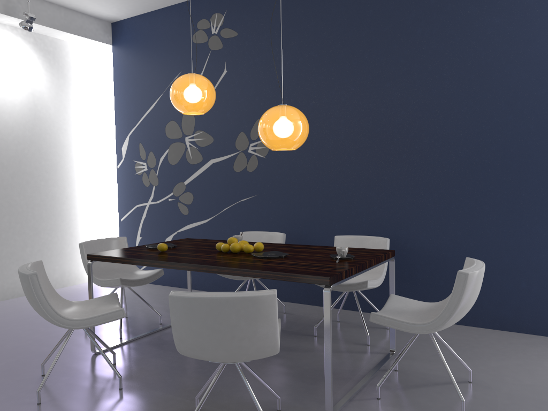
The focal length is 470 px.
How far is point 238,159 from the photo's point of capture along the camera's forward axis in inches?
213

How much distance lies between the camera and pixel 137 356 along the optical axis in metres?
3.61

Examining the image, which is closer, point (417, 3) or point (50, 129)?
point (417, 3)

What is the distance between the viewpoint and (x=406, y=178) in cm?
440

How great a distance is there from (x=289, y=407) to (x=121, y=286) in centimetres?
196

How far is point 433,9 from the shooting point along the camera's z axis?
4.20 meters

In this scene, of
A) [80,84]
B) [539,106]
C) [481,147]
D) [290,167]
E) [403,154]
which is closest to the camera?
[539,106]

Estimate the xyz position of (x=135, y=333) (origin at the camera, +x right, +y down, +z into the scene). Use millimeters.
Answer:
(-1220, 1126, 4187)

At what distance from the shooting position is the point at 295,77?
497 centimetres

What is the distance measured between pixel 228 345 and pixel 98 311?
1.38 m

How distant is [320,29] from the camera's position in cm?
479

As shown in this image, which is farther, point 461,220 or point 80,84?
point 80,84

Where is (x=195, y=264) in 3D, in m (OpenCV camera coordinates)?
(-0.51, 0.38, 3.06)

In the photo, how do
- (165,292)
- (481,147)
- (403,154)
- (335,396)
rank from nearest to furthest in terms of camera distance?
(335,396) < (481,147) < (403,154) < (165,292)

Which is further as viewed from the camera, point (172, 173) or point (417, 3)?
point (172, 173)

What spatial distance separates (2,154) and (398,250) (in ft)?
14.9

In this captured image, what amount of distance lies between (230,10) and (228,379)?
158 inches

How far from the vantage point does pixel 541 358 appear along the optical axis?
11.2 ft

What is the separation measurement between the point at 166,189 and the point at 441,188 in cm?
337

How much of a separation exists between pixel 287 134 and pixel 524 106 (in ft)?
6.88

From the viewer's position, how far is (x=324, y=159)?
4837 mm

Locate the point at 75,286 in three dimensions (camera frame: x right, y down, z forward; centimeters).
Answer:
(-261, 106, 624)

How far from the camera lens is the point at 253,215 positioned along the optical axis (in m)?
5.34
